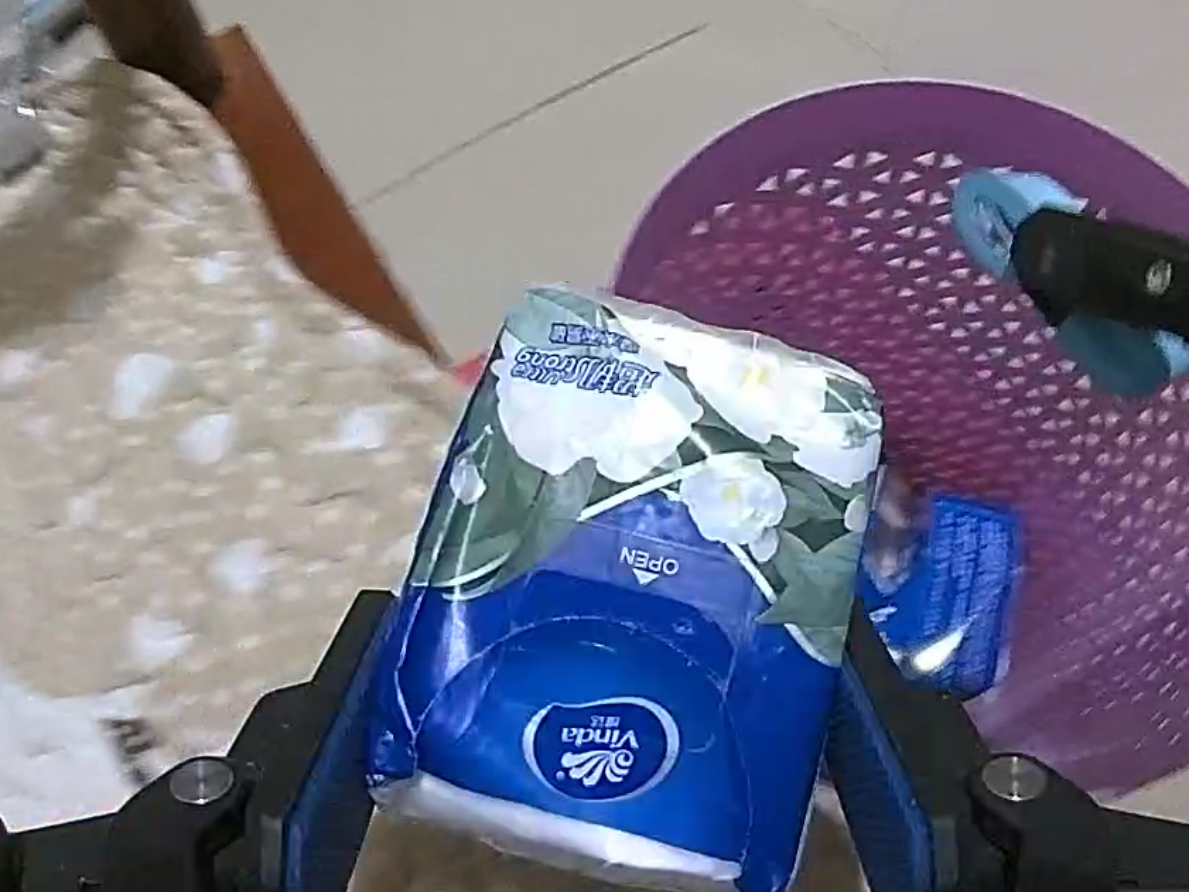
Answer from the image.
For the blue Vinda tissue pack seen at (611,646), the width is 5.4 centimeters.
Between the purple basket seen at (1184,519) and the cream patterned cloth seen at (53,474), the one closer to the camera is the cream patterned cloth.
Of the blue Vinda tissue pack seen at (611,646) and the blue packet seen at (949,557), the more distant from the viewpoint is the blue packet.
